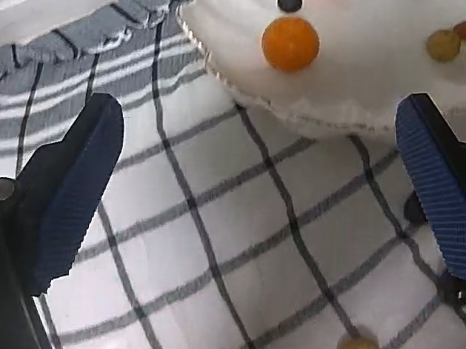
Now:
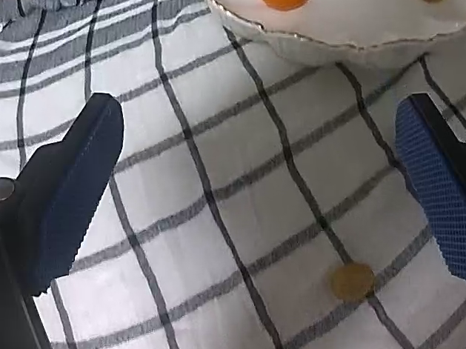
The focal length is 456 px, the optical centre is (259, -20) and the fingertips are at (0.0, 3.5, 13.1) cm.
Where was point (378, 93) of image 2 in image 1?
[387, 161]
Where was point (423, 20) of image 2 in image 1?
[433, 82]
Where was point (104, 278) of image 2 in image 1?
[112, 346]
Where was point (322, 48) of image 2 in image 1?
[329, 114]
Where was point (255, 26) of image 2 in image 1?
[260, 90]
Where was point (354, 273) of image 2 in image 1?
[360, 346]
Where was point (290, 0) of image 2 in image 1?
[295, 62]
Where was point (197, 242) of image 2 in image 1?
[204, 317]
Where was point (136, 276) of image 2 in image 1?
[144, 347]
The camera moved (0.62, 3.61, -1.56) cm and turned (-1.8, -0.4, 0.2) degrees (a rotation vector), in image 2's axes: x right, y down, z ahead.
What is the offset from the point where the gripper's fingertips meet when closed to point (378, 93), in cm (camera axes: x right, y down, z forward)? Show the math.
Same point in image 1: (387, 161)
Lens distortion: too large to triangulate
Estimated depth ≈ 30.9 cm
Right of the camera ≈ 8.5 cm
Down from the camera ≈ 8.0 cm
From the fingertips = (right, down, depth) - fingertips = (8.5, 8.0, 30.9) - (0.0, 3.5, 13.1) = (8.5, 4.5, 17.8) cm
Would the fingertips close on that exact spot? no
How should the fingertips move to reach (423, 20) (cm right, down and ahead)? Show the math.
Same point in image 1: (433, 82)
Lens distortion: too large to triangulate
Estimated depth ≈ 34.7 cm
Right of the camera ≈ 13.1 cm
Down from the camera ≈ 3.2 cm
From the fingertips = (right, down, depth) - fingertips = (13.1, 3.2, 34.7) - (0.0, 3.5, 13.1) = (13.1, -0.3, 21.6) cm
Would the fingertips close on that exact spot? no
